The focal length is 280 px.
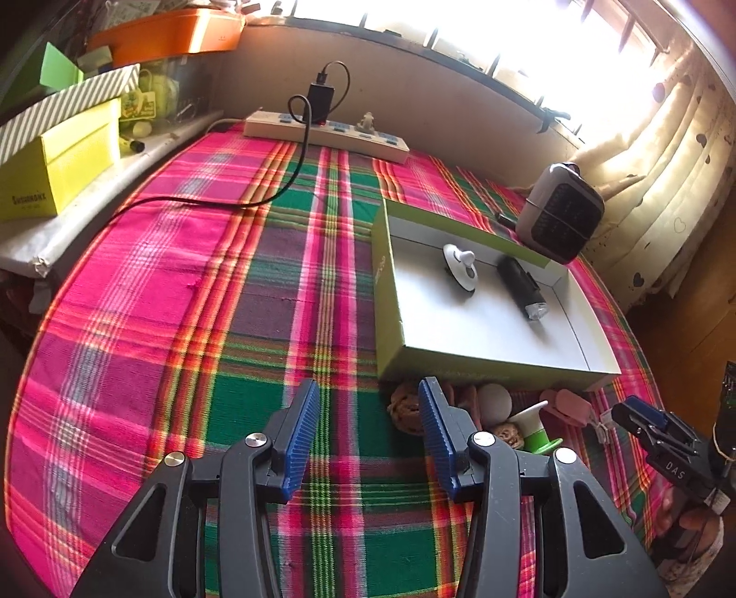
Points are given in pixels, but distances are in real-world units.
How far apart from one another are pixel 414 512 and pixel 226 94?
0.67 meters

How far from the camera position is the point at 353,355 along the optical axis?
0.16 metres

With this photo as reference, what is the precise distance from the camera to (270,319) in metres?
0.16

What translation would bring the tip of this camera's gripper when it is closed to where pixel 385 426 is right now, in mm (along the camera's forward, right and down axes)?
(11, 9, 25)

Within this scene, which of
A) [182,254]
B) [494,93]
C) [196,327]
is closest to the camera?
[196,327]

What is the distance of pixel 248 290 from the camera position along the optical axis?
16.8 centimetres

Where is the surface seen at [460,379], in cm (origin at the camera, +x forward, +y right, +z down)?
(15.4, 5.3, 3.8)

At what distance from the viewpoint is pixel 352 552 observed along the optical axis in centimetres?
9.5

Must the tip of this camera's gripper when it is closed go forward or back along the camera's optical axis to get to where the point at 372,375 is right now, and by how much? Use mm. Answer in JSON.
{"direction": "forward", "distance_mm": 28}

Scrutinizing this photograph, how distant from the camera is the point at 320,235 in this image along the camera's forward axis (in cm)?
22.4

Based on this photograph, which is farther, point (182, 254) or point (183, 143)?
point (183, 143)

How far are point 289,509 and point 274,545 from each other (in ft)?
0.07

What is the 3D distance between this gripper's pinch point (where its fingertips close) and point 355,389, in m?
0.02

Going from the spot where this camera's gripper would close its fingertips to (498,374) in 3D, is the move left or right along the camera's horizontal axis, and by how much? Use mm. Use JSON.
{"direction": "right", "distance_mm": 78}

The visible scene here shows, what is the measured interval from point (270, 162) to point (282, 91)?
0.29 meters

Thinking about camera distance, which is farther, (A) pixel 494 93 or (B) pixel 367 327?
(A) pixel 494 93

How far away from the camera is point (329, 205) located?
254 mm

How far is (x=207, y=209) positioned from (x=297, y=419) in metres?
0.20

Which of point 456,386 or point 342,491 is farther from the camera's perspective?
point 456,386

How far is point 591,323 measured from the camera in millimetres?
233

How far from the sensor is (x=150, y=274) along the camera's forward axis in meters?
0.15

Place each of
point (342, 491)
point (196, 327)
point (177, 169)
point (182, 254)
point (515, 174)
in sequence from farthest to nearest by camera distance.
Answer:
point (515, 174)
point (177, 169)
point (182, 254)
point (196, 327)
point (342, 491)

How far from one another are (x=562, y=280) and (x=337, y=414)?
0.994 ft

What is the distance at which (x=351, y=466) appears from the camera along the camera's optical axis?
124mm

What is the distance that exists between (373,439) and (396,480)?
25 mm

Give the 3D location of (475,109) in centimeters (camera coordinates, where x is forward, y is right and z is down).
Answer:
(44.5, 22.3, -42.1)

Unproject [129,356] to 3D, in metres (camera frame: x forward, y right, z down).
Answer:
(0.115, -0.132, 0.024)
